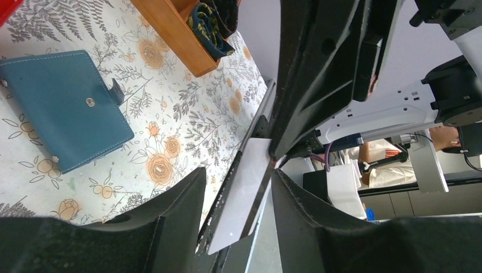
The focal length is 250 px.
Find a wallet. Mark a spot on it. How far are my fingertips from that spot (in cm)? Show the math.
Where the fingertips would meet: pixel (238, 169), depth ≈ 14.9 cm
Wallet: pixel (54, 83), depth ≈ 22.1 cm
Ahead = object depth - fingertip depth = 22.1 - 14.9 = 7.2 cm
Right of the fingertips ≈ -17.0 cm
Down from the fingertips ≈ -6.9 cm
Straight-line distance = sqrt(ahead^2 + right^2 + down^2) = sqrt(7.2^2 + (-17.0)^2 + (-6.9)^2) = 19.7 cm
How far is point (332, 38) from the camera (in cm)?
13.9
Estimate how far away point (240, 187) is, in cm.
17.4
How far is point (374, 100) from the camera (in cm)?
43.4
